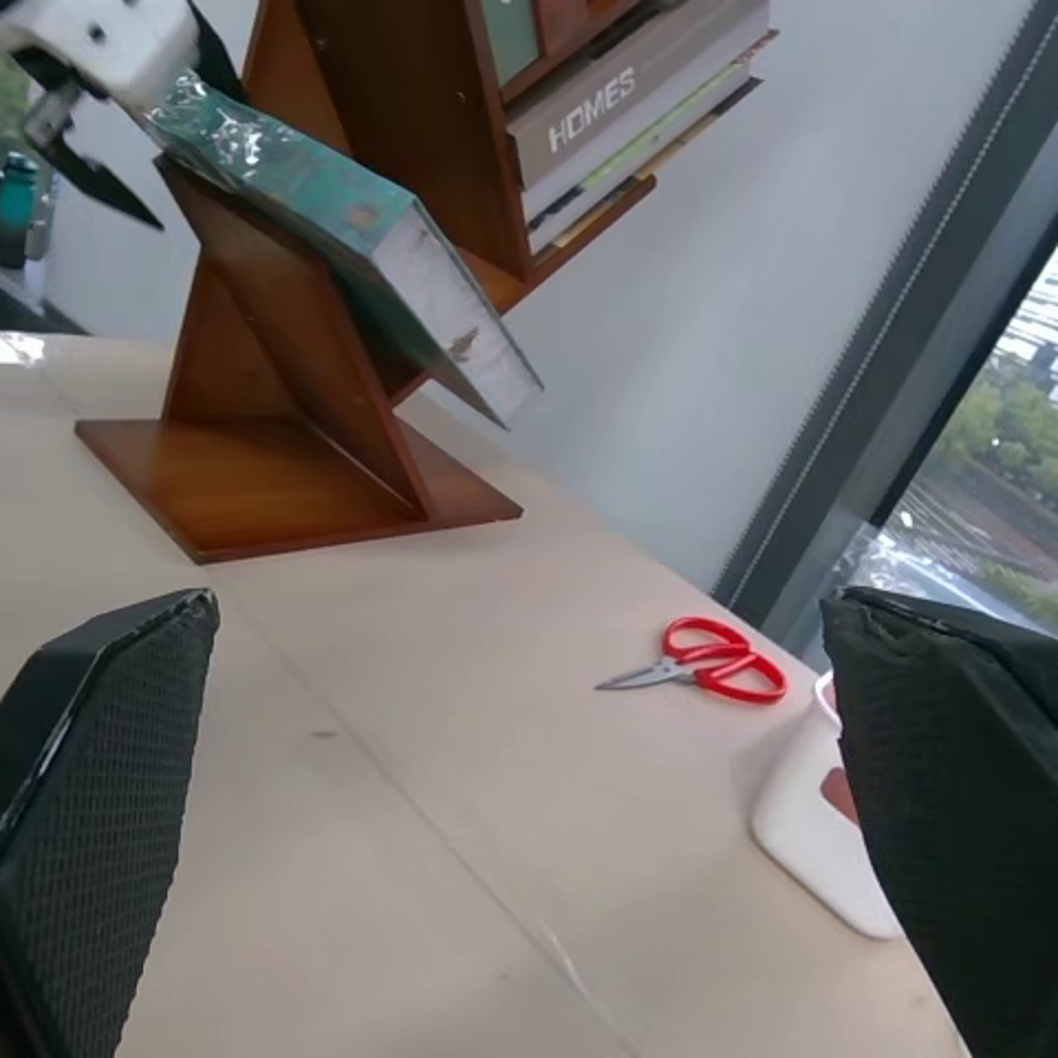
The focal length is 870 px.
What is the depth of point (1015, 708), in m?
0.070
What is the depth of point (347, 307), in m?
0.473
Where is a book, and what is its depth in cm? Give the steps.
Pixel: (419, 307)
Opposite edges: (183, 76), (530, 395)
Apparent span = sqrt((530 - 183)**2 + (395 - 76)**2) = 471 px
True span ~ 21.8 cm
Depth = focal length * true span / apparent span = 870 * 21.8 / 471 = 40.3 cm
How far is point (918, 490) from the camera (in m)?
0.874
